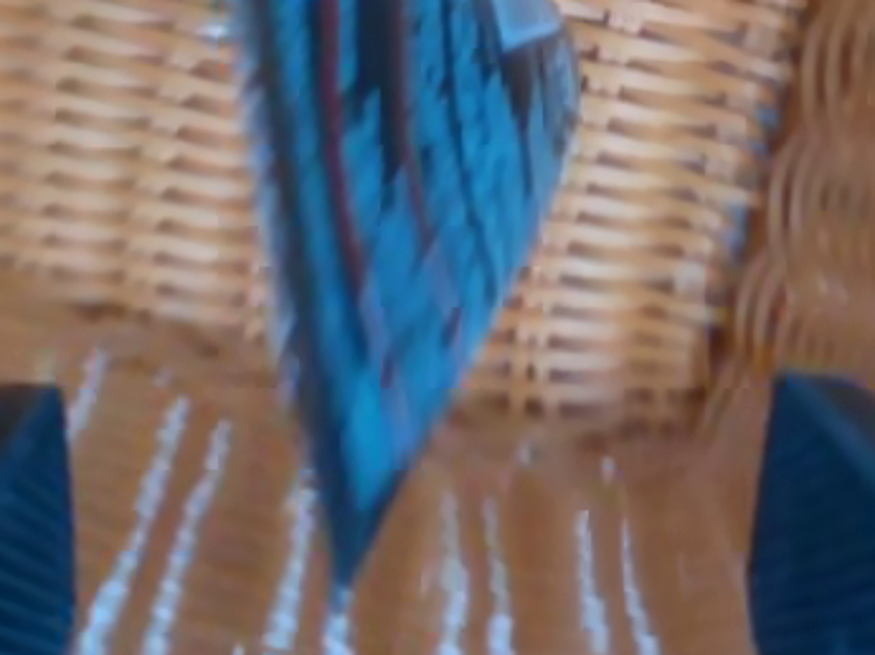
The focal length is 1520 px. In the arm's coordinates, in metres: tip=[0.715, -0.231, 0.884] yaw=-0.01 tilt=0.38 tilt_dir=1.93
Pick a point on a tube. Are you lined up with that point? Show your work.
Tube: pixel (396, 178)
Where the gripper would land: (483, 364)
Error right in the picture ≈ -0.008 m
Error up in the picture ≈ 0.022 m
Picture right, in the arm's axes = (cos(yaw), sin(yaw)) = (cos(-0.01), sin(-0.01)) = (1.000, -0.010)
Picture up, in the arm's axes = (-sin(yaw), cos(yaw)) = (0.010, 1.000)
Move = error right × picture right + error up × picture up = -0.008 × (1.000, -0.010) + 0.022 × (0.010, 1.000) = (-0.008, 0.022) m
New position = tip + move = (0.715, -0.231) + (-0.008, 0.022) = (0.707, -0.209) m
Length of the move = √((-0.008)² + 0.022²) = 0.023 m
Lined up (within 0.02 m)? 0.023 ≥ 0.02, so no
